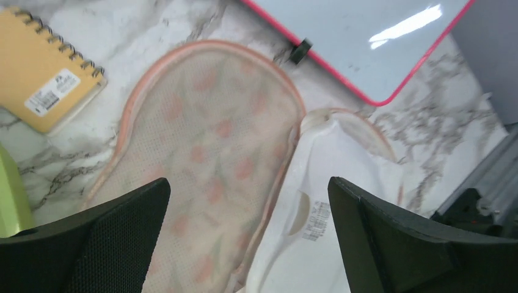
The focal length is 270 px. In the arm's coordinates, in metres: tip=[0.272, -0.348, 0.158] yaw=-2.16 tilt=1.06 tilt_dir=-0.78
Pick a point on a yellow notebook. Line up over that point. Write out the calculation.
Yellow notebook: pixel (51, 80)
Where the gripper would land: (208, 187)
Gap right in the picture: about -0.156 m
Gap up in the picture: about 0.102 m
Picture right, in the arm's axes = (cos(yaw), sin(yaw)) = (cos(-2.16), sin(-2.16)) = (-0.556, -0.831)
Picture up, in the arm's axes = (-sin(yaw), cos(yaw)) = (0.831, -0.556)
Move = gap right * picture right + gap up * picture up = -0.156 * (-0.556, -0.831) + 0.102 * (0.831, -0.556) = (0.171, 0.073) m
Target = tip + move = (0.272, -0.348) + (0.171, 0.073) = (0.443, -0.275) m
Length of the move = sqrt(0.171^2 + 0.073^2) = 0.186 m
Lined up before the move (within 0.02 m)? 0.186 >= 0.02, so no
